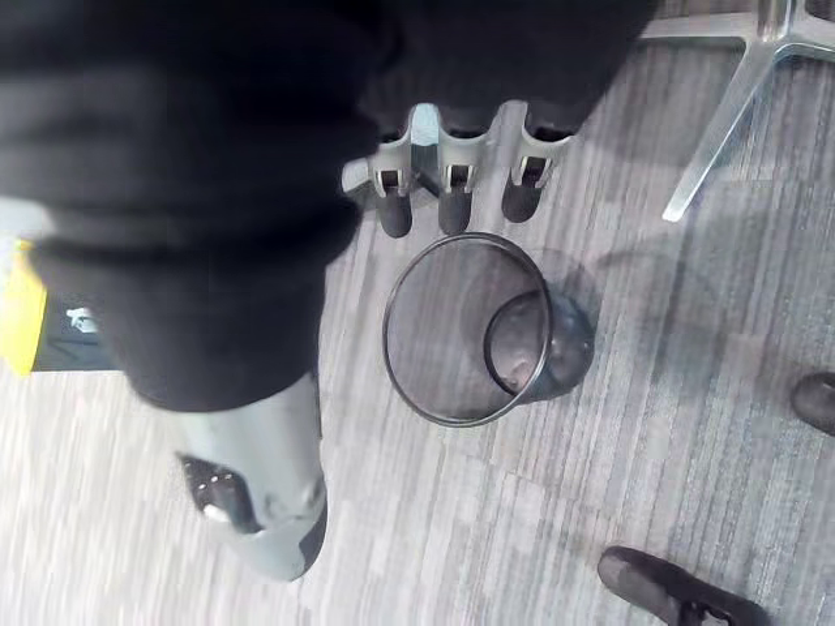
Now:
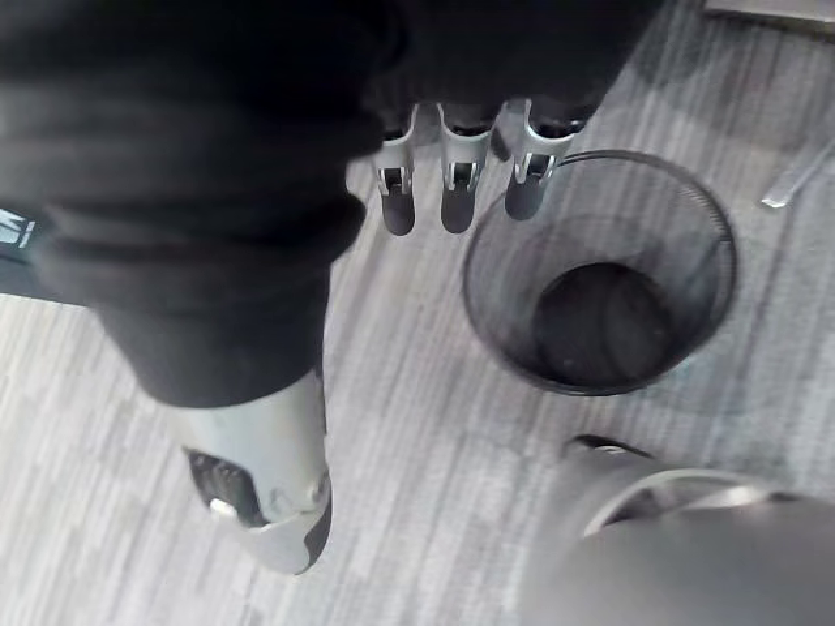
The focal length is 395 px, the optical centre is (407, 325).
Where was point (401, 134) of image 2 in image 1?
on the gripper
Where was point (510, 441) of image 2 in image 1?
[478, 452]
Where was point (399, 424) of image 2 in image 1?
[394, 444]
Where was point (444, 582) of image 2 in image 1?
[439, 576]
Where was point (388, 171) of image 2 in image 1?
on the gripper
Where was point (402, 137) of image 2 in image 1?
on the gripper
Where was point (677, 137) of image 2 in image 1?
[589, 166]
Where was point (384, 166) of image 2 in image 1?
on the gripper
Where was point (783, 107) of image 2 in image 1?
[678, 123]
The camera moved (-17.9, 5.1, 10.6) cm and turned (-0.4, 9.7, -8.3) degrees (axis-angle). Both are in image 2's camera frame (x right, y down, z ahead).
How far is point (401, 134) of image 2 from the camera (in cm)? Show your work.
Same point in image 1: it moves with the camera, so can't triangulate
Depth by eye ~ 10.9 cm
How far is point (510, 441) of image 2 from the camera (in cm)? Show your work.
Same point in image 1: (478, 452)
Lens distortion: small
Corrected for the turn = (478, 452) rotated by (0.4, -9.7, 8.3) degrees = (392, 451)
Disparity in x = 392 - 510 = -118 px
Pixels from centre = 392 - 407 = -15 px
Depth = (focal length * move right - pixels from centre * move ahead) / disparity = (395 * (-17.9) - (-15) * 10.6) / (-118) = (-7070.5 - (-159)) / (-118) = -6911.5 / (-118) = 58.6 cm
